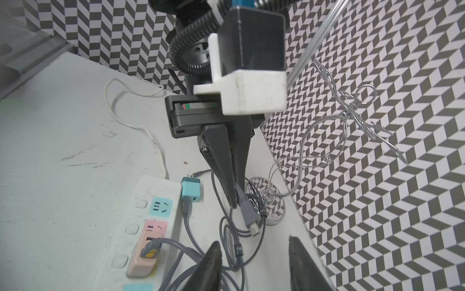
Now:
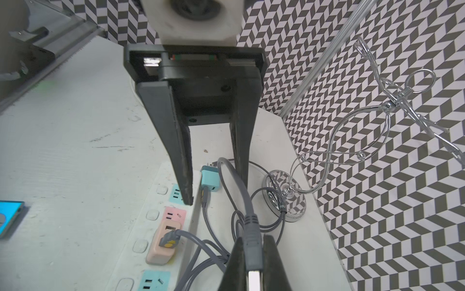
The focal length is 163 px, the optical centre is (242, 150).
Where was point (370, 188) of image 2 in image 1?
[340, 187]
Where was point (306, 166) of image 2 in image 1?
[284, 172]
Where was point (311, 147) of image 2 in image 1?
[288, 153]
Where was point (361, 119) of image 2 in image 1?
[328, 126]
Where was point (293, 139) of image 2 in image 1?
[271, 147]
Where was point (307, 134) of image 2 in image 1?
[284, 142]
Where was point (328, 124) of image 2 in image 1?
[301, 131]
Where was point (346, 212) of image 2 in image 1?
[321, 211]
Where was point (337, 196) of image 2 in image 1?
[313, 197]
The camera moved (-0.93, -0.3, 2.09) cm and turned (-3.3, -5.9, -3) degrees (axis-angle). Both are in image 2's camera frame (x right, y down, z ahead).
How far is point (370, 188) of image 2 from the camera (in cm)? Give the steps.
In image 1: (340, 187)
Lens distortion: small
Corrected for the turn = (340, 187) rotated by (3.3, 5.9, 3) degrees = (361, 185)
Disparity in x = 361 - 370 = -9 px, too small to triangulate
Depth by eye ≈ 41.8 cm
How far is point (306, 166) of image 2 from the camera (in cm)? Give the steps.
In image 1: (284, 172)
Lens distortion: small
Corrected for the turn = (284, 172) rotated by (3.3, 5.9, 3) degrees = (301, 166)
Disparity in x = 301 - 306 = -5 px, too small to triangulate
Depth by eye ≈ 60.8 cm
